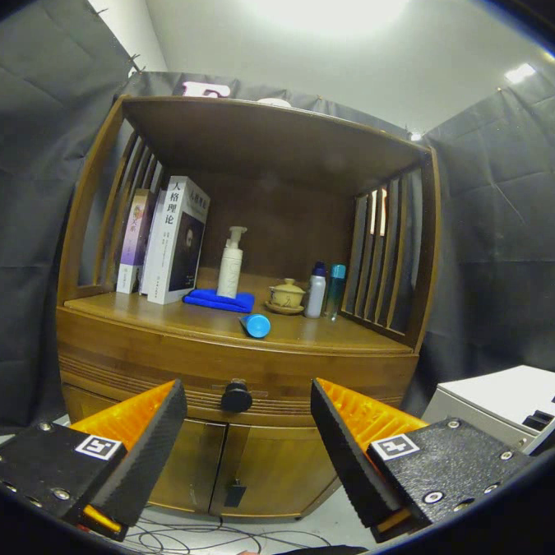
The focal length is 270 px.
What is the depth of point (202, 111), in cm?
36.7
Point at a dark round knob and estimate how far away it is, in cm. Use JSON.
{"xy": [235, 401], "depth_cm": 27.9}
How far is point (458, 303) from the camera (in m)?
0.94
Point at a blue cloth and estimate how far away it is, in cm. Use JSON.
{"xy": [202, 297], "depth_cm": 53.3}
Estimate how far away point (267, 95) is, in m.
1.38
